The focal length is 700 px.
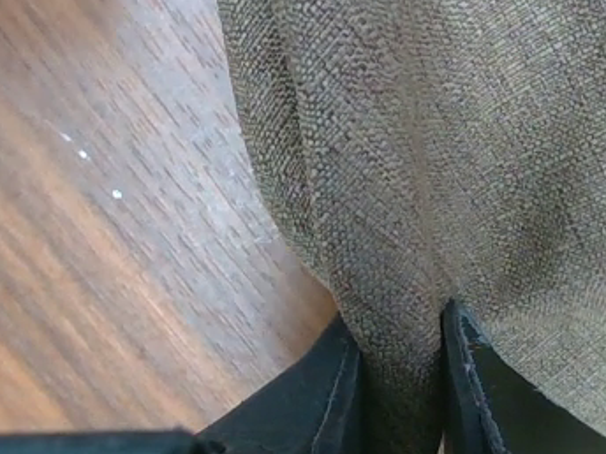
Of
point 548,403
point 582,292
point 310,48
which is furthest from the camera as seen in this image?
point 582,292

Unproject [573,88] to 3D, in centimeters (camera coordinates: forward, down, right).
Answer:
(12.7, -2.7, 5.2)

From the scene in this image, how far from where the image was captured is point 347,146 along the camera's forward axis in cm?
12.4

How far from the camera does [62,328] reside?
6.31 inches

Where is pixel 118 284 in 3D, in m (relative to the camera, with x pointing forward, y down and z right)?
(0.155, 0.012, -0.039)

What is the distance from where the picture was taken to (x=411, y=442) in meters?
0.13

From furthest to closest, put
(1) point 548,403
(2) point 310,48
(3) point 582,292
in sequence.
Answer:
1. (3) point 582,292
2. (2) point 310,48
3. (1) point 548,403

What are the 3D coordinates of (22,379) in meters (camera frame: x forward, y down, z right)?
(0.166, 0.034, -0.062)

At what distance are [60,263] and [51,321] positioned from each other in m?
0.01

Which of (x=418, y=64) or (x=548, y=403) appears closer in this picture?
(x=548, y=403)

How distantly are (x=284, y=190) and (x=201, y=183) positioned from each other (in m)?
0.02

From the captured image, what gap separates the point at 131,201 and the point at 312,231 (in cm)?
3.8

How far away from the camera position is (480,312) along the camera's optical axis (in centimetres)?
14.6

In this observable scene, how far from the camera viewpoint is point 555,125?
0.428 ft

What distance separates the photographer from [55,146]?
0.15m

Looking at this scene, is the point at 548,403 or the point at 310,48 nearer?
the point at 548,403

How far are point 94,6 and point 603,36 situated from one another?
0.10m

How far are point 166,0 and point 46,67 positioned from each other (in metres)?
0.03

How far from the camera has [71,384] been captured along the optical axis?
0.17 m

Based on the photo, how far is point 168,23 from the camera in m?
0.13

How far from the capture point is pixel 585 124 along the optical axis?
5.10 inches

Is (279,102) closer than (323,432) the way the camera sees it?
No

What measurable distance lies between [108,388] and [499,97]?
0.11 meters
